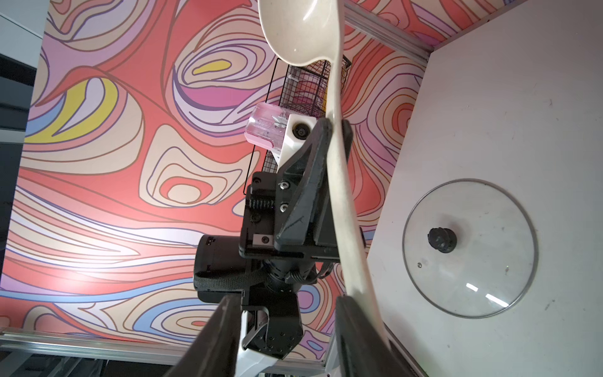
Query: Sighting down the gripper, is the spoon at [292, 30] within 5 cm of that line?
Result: no
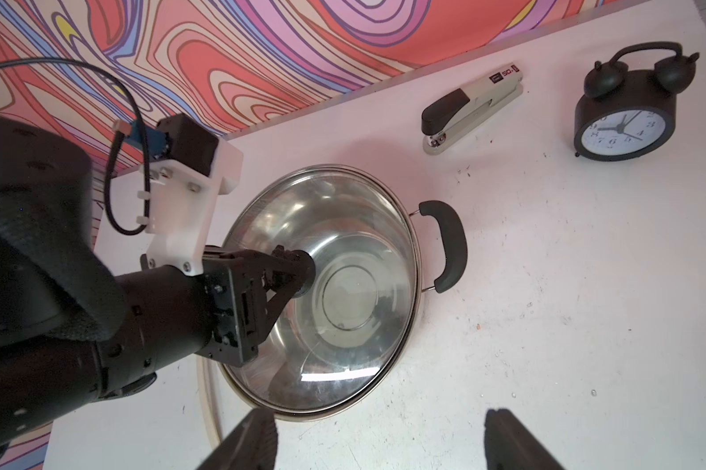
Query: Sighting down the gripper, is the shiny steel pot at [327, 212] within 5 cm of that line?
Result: no
